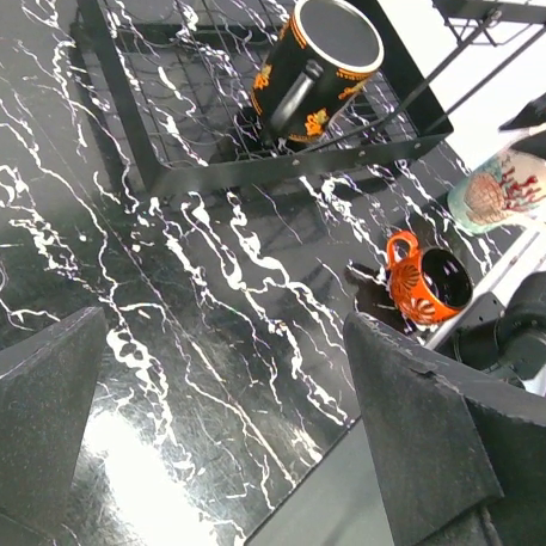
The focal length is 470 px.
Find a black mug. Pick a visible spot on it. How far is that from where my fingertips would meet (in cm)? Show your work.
Where the fingertips would meet: at (225, 324), depth ~ 14.9 cm
Black mug: at (320, 62), depth ~ 43.8 cm
Forward = object depth - fingertip depth = 43.8 - 14.9 = 28.9 cm
Right of the fingertips ~ 8.7 cm
Down from the fingertips ~ -20.9 cm
Total distance = sqrt(forward**2 + right**2 + down**2) = sqrt(28.9**2 + 8.7**2 + (-20.9)**2) = 36.7 cm
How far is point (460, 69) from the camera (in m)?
0.69
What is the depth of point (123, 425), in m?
0.37
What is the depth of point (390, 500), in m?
0.11
